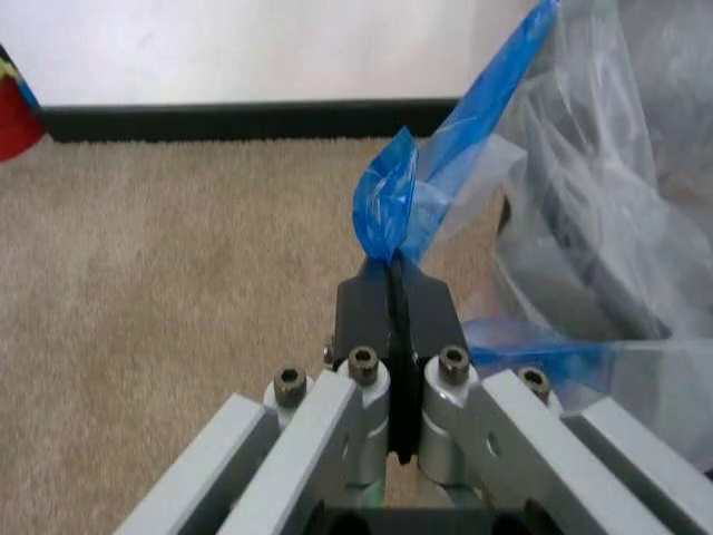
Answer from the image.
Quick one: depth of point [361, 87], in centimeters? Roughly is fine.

49

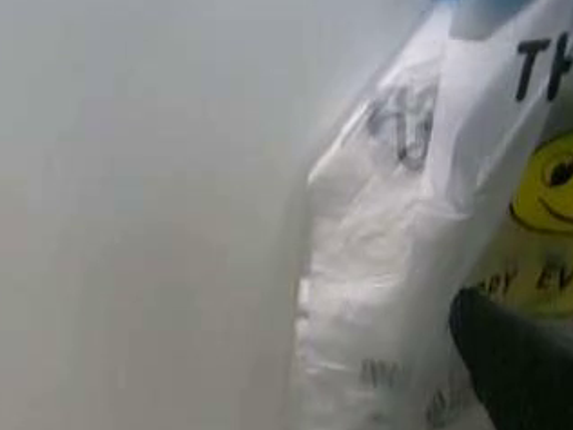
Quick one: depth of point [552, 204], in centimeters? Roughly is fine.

46

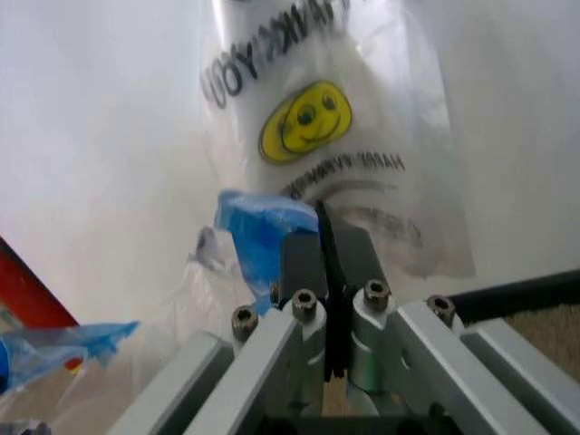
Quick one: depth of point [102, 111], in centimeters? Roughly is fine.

47

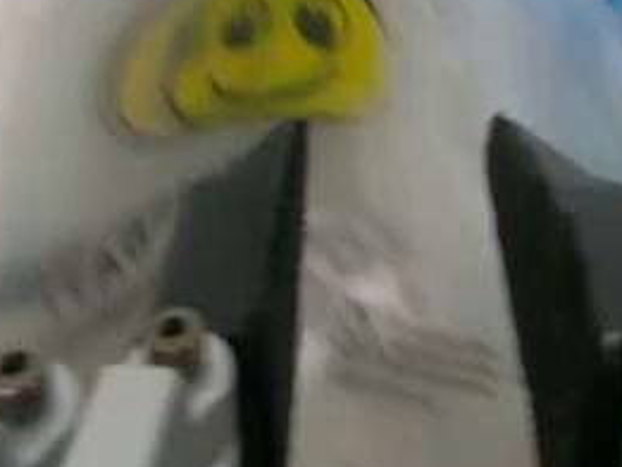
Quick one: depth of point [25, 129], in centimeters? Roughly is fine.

26

